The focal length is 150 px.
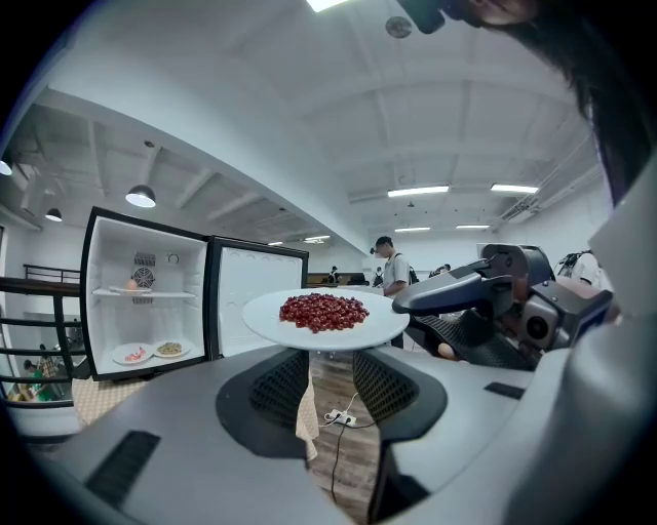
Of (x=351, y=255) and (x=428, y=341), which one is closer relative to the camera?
(x=428, y=341)

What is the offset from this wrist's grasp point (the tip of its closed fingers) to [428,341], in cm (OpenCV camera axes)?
(7.7, 1.5, 0.3)

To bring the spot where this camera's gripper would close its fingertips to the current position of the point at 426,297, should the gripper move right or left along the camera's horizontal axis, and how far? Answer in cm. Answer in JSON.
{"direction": "right", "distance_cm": 7.0}

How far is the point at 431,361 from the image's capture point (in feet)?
0.214

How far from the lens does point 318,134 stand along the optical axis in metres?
2.402

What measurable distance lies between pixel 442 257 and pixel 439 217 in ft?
5.076

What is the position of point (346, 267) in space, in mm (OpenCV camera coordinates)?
(625, 145, 5977)

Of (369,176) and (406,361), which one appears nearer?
(406,361)

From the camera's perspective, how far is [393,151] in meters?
2.605

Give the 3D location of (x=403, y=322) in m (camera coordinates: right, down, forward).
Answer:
(0.058, 0.047, 0.112)

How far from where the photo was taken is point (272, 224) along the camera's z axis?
4899mm

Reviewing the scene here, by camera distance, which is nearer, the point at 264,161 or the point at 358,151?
the point at 264,161

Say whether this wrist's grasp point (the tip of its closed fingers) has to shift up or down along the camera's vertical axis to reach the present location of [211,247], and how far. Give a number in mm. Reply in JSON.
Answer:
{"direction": "up", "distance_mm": 108}

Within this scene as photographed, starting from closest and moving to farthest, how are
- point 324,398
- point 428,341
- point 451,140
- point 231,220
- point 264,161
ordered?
point 428,341 < point 324,398 < point 264,161 < point 451,140 < point 231,220

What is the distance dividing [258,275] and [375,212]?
5011 mm

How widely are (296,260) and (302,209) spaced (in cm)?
193.6

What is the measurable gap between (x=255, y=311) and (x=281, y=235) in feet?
19.623

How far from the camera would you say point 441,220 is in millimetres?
4896

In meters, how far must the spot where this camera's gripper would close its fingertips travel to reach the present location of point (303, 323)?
0.030

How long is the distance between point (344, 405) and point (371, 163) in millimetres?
4170

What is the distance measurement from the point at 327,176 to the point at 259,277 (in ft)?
10.646

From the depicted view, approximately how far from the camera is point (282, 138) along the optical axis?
1877 mm

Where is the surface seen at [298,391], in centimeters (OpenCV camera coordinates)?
(-2.2, 8.9, 8.9)

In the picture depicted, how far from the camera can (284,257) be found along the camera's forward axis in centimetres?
65.9

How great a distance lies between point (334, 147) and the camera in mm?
2680

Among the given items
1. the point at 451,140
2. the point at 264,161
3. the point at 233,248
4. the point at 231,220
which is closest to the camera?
the point at 233,248

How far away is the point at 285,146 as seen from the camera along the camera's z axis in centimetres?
194.7
